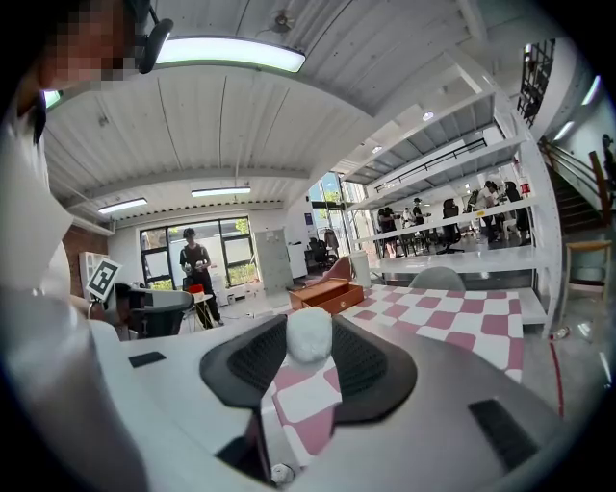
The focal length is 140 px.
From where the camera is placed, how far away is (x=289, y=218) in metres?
5.15

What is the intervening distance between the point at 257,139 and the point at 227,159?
723mm

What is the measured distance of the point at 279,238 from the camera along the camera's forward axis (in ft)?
14.51

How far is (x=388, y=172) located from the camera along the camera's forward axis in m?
1.79

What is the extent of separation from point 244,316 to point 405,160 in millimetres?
3700

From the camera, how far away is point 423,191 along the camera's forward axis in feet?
4.83

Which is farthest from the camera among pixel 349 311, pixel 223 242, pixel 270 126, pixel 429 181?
pixel 223 242

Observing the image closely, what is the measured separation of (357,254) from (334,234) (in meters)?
5.13

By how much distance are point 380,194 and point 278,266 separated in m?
3.54

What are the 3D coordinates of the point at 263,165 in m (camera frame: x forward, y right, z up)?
(2.725, -0.971, 1.654)

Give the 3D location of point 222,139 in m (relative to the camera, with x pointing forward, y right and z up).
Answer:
(1.738, -1.335, 1.617)

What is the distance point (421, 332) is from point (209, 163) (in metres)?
3.29

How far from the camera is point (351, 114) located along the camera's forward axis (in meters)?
1.76

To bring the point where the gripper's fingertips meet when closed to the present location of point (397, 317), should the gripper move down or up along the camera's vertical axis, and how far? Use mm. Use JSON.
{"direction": "down", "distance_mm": 159}

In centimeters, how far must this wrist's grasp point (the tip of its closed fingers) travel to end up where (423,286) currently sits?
80.4

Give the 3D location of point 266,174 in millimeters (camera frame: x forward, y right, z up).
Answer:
(2818, -924, 1494)

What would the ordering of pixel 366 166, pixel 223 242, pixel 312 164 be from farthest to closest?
pixel 223 242 > pixel 312 164 > pixel 366 166

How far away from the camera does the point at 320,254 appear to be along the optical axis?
5021mm

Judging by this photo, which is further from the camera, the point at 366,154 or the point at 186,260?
the point at 366,154

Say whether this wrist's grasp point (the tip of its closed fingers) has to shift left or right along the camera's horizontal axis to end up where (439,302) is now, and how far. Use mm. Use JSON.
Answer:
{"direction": "right", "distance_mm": 413}

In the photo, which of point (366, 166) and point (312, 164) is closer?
point (366, 166)

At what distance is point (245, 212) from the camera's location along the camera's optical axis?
452.8 centimetres

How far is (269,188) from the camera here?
3.87 metres

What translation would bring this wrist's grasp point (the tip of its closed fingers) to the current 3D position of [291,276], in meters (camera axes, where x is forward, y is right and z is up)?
(4.333, -0.578, -0.925)

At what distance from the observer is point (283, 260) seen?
4382mm

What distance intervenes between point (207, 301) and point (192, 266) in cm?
61.9

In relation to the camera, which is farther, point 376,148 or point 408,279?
point 376,148
